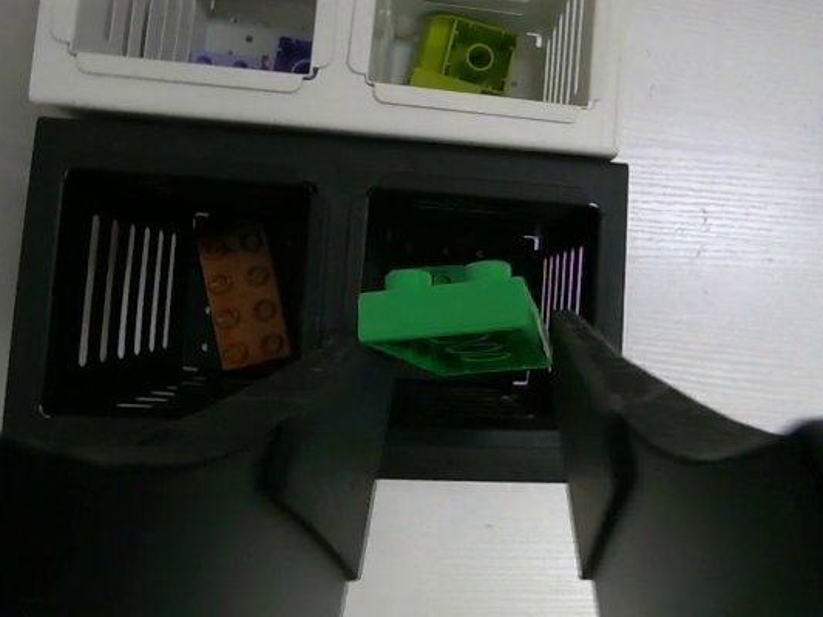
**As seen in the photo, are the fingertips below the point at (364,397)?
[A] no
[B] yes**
A

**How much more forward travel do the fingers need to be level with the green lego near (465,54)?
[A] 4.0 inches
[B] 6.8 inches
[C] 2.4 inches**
B

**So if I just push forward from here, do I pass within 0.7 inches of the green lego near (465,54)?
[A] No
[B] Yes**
A

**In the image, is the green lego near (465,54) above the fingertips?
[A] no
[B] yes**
B

